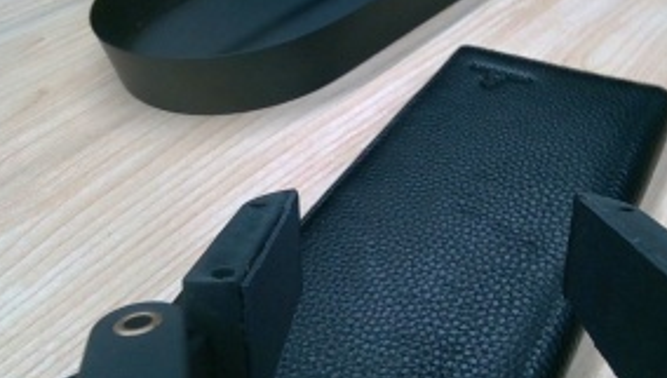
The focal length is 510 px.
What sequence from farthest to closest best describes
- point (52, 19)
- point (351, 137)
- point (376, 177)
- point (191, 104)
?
point (52, 19) → point (191, 104) → point (351, 137) → point (376, 177)

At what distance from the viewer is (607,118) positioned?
0.595 ft

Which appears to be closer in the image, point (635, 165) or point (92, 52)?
point (635, 165)

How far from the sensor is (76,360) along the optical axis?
16.8 centimetres

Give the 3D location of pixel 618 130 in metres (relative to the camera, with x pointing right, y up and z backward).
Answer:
(0.104, 0.022, -0.177)

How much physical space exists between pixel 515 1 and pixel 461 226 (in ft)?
0.606

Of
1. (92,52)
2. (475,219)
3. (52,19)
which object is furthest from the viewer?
(52,19)

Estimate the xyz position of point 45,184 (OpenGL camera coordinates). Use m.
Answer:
(-0.123, 0.002, -0.233)

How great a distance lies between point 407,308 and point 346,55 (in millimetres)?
147

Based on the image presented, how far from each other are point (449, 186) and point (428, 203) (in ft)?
0.034

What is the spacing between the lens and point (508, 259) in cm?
14.8

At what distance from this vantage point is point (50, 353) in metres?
0.172

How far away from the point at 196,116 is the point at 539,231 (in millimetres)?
170

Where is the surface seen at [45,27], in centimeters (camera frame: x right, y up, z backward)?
(-18.2, 10.3, -34.6)

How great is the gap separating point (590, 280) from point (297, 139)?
0.523 feet

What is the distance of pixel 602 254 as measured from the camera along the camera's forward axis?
0.082 meters

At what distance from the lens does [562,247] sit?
0.148 m

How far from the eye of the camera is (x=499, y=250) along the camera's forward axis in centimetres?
15.2

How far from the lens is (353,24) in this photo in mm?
245

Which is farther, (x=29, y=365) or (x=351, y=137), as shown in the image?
(x=351, y=137)

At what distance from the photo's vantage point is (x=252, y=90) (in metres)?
0.241

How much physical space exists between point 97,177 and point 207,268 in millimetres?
179

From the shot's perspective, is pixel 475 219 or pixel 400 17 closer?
pixel 475 219
